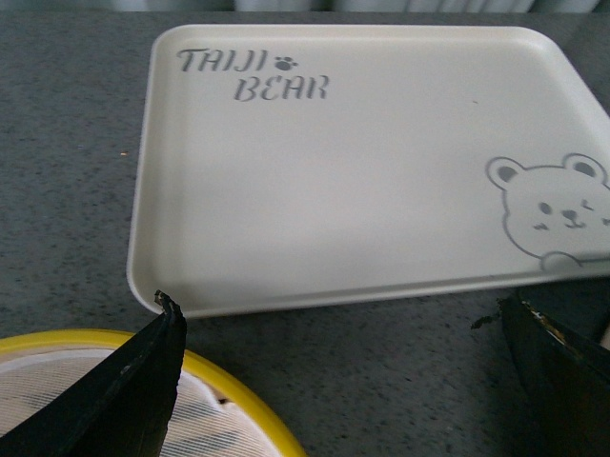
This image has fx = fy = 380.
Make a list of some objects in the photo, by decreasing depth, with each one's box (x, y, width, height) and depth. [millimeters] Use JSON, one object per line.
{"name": "white rectangular tray", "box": [128, 25, 482, 292], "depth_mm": 399}
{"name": "yellow rimmed white basket", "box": [0, 329, 306, 128], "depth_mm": 158}

